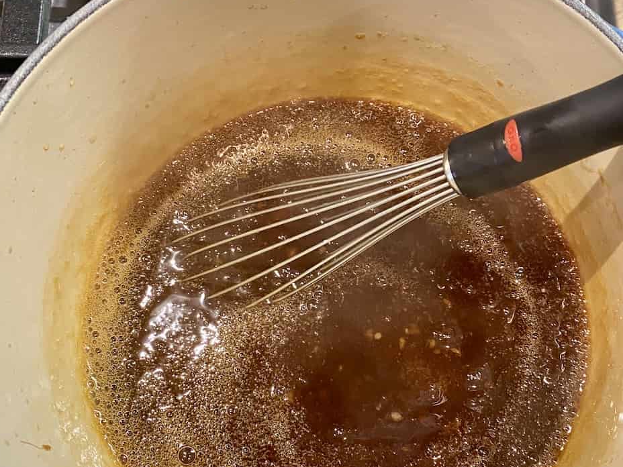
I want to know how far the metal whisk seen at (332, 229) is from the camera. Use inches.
About 20.4 inches from the camera.

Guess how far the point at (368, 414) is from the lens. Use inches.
Depth: 19.3 inches.

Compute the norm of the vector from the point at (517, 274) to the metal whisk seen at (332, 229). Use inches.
They're about 3.7 inches apart.

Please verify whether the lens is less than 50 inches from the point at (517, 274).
yes

